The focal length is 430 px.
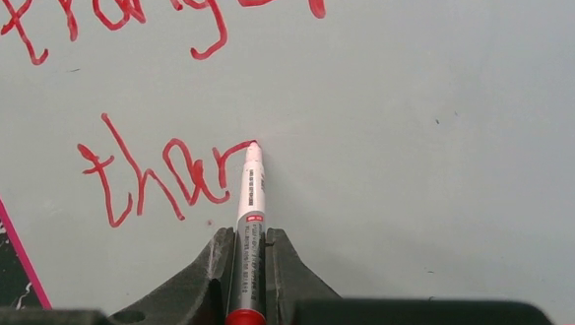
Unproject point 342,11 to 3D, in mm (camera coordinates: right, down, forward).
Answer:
(25, -69, 201)

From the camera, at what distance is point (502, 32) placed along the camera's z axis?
19.5 cm

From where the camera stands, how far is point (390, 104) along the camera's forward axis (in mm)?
211

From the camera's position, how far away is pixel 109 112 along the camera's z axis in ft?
0.761

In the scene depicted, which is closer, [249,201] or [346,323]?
[346,323]

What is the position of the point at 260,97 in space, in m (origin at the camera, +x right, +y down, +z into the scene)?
(-0.014, -0.032, 0.219)

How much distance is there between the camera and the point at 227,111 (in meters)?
0.223

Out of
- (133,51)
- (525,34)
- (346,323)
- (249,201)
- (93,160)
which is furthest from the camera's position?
(93,160)

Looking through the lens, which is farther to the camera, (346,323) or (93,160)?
(93,160)

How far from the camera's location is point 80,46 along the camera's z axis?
223 mm

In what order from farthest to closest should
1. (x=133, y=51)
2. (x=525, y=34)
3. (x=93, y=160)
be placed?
(x=93, y=160), (x=133, y=51), (x=525, y=34)

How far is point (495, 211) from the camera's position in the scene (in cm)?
21.8

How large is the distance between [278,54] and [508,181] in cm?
12.9

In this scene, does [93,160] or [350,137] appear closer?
[350,137]

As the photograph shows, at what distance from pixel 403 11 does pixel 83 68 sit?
16.4cm

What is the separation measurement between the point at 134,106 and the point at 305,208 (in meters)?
0.108

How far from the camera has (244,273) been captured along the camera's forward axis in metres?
0.120

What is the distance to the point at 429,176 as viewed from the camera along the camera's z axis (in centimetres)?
21.8

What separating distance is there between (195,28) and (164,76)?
0.097 ft

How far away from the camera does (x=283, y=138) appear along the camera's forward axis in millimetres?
223

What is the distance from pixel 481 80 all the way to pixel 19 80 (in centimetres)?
24.1

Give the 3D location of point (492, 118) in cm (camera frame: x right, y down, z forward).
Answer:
(9.7, -2.0, 20.6)

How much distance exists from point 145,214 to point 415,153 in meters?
0.155
